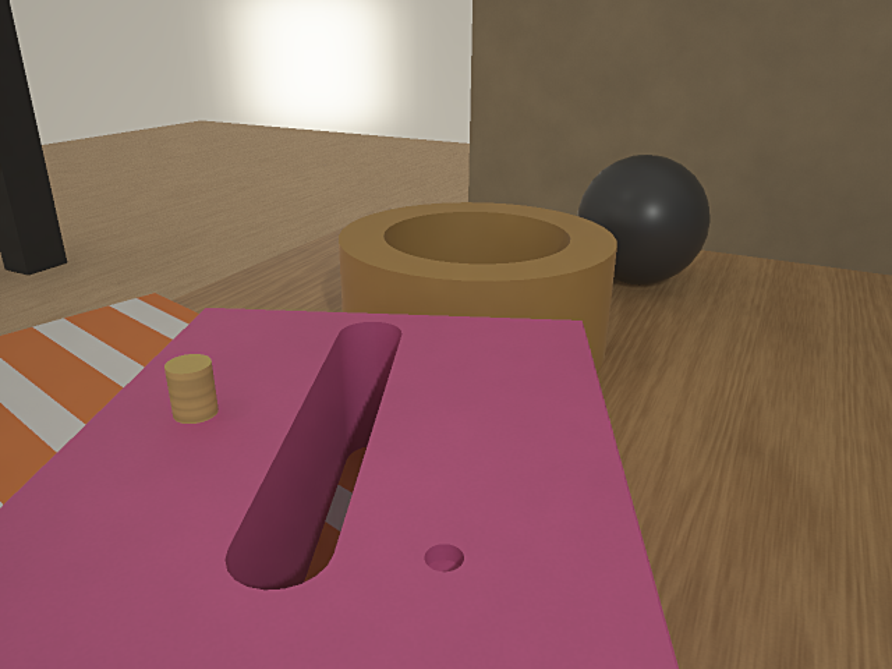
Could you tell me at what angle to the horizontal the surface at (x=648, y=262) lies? About 66°.
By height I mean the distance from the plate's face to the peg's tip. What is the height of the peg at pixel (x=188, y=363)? About 0.5 in.
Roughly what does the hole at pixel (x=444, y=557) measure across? About 0.3 in.
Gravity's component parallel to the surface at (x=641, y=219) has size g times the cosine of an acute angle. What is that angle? About 14°.
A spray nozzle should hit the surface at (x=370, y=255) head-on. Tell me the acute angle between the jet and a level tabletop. About 89°.
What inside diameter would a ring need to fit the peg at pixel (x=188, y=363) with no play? About 0.4 in.
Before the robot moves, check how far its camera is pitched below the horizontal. About 24°.
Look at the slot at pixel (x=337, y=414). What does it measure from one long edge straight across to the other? About 0.7 in.
